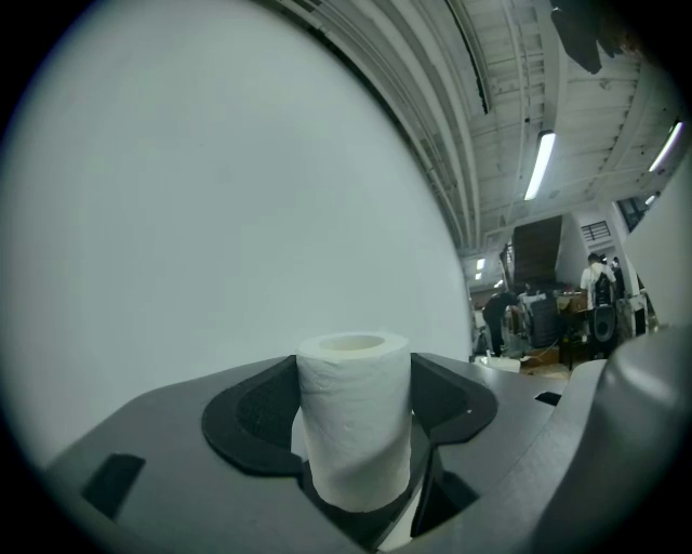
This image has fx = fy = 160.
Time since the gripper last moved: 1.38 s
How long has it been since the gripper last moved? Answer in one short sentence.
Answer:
It has been 1.38 s since the gripper last moved.
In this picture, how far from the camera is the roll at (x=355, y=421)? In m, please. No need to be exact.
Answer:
0.07 m
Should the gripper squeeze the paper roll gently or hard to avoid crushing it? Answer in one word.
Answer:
Gently
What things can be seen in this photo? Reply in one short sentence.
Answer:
A white paper roll, black gripper fingers, a plain pale wall, ceiling lights and pipes, and people in a cluttered background.
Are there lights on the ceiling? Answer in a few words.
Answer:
Yes, there are.
